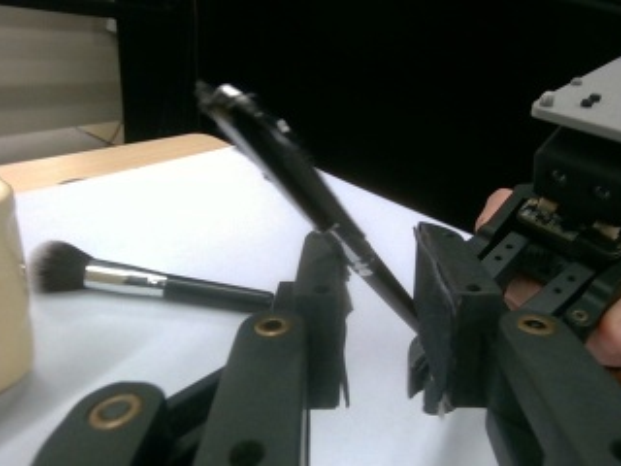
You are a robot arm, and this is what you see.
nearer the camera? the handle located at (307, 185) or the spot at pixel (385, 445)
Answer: handle located at (307, 185)
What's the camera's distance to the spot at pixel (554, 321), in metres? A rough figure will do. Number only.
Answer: 0.07
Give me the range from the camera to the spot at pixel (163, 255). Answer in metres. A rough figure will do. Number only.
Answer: 0.35
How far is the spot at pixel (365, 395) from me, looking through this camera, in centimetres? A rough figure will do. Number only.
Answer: 27
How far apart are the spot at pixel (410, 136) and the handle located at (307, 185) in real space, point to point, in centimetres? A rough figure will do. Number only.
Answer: 99
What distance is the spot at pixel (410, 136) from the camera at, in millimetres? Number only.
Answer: 1004
